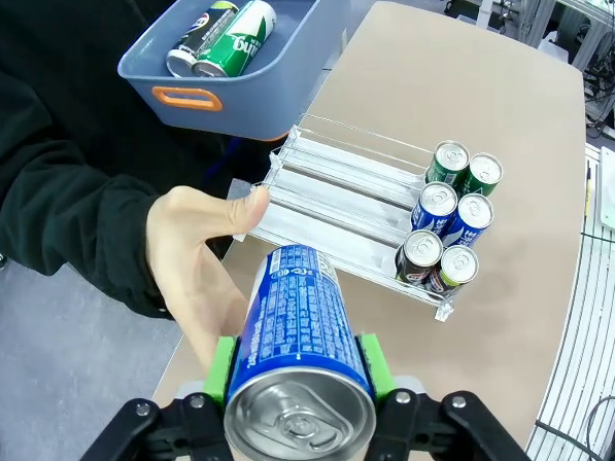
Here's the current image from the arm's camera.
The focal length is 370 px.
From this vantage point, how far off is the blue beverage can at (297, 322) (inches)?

About 5 inches.

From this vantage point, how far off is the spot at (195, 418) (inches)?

About 4 inches.

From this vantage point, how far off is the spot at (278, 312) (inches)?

About 5 inches.

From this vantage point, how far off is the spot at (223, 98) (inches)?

About 13 inches.

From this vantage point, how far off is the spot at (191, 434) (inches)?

About 3 inches.

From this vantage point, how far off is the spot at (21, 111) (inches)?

About 12 inches.

